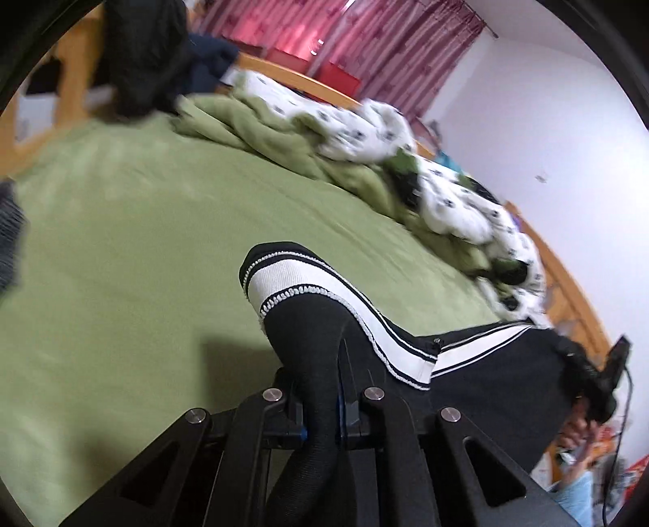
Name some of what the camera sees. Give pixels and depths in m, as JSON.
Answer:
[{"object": "green bed sheet", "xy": [142, 243], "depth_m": 0.254}]

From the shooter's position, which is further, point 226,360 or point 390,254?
point 390,254

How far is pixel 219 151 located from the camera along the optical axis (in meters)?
0.516

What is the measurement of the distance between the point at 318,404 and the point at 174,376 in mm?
171

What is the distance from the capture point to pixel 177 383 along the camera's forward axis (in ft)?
0.597

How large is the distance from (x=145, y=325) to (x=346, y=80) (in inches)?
87.36

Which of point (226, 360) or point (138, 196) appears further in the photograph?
point (138, 196)

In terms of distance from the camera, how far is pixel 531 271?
709 millimetres

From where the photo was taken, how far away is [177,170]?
389mm

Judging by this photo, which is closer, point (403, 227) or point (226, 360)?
point (226, 360)

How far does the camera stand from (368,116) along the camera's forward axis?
0.601 metres

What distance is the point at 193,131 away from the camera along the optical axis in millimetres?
502

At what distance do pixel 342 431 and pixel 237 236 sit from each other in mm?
333

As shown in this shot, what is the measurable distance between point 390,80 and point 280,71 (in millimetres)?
1727

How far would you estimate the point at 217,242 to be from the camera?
0.324m

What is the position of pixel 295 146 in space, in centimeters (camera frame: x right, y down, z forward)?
(-6.6, -35.7, 58.8)

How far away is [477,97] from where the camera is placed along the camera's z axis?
158.8 cm

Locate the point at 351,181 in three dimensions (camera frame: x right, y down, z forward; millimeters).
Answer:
(87, -286, 675)
